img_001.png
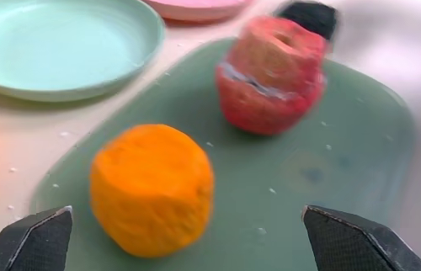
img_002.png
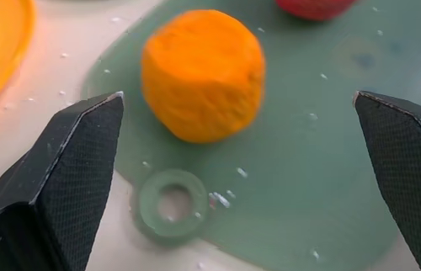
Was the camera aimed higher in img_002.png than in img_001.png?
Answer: No
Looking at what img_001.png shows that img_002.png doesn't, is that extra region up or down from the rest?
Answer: Up
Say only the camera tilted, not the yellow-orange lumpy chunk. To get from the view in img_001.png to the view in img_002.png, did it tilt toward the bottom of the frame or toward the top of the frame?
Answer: Toward the bottom of the frame
